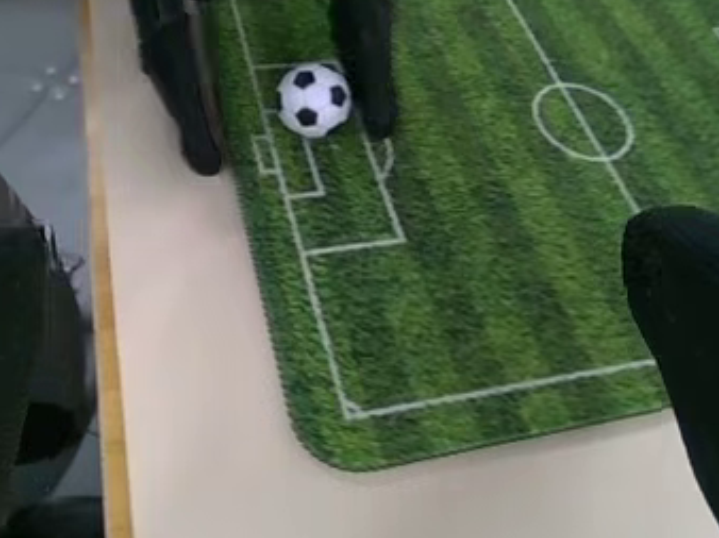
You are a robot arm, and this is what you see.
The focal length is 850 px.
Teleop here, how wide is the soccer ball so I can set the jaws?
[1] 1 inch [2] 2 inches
[1] 1 inch
